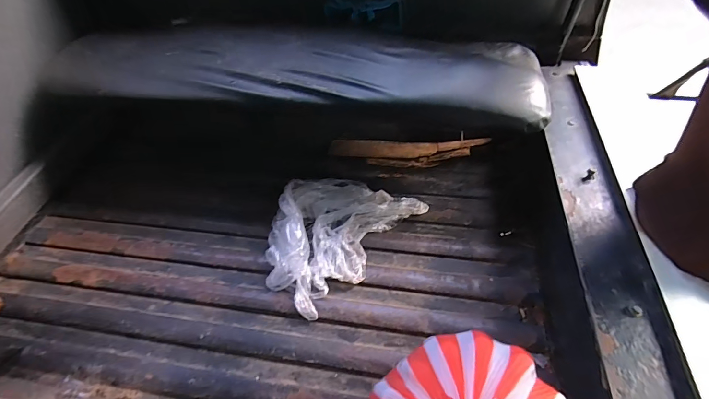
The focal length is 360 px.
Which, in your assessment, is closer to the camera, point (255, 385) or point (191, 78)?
point (255, 385)

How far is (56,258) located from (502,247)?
4.188 ft

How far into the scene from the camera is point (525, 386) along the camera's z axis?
1.609 ft

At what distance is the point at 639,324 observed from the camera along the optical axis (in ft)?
2.061

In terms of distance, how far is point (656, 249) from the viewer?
683 mm

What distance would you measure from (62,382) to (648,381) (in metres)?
1.184

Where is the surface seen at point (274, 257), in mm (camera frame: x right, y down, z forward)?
(-210, 153, 940)

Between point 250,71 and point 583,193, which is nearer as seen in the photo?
point 583,193

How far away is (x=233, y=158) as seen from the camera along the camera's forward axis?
1.252 meters

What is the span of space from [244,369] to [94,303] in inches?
19.01

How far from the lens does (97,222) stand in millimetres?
1138

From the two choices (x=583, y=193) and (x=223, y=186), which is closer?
(x=583, y=193)

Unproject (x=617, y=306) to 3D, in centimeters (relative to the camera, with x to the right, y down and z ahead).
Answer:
(47.8, 19.5, 65.0)

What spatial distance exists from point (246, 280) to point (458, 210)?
631 millimetres

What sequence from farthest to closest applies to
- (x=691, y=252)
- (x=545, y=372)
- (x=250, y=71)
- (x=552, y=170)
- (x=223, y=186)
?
1. (x=223, y=186)
2. (x=250, y=71)
3. (x=552, y=170)
4. (x=545, y=372)
5. (x=691, y=252)

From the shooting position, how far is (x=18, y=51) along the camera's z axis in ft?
3.519

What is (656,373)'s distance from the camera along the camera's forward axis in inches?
22.85

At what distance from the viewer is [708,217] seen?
579mm

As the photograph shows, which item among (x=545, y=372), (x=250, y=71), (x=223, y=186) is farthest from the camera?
(x=223, y=186)

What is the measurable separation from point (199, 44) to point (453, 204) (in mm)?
917

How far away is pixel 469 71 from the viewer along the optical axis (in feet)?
3.007

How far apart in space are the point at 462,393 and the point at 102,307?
37.43 inches

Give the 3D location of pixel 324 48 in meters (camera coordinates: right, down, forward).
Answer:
(-0.085, -0.437, 1.033)
